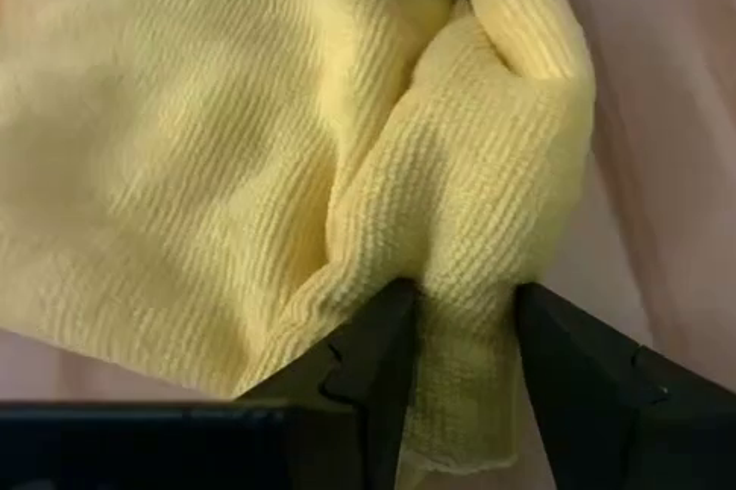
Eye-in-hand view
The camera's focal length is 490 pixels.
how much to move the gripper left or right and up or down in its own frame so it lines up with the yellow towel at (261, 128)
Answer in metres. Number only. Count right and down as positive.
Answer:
(-0.050, -0.036)
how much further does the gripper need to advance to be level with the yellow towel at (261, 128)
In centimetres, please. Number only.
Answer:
2.1
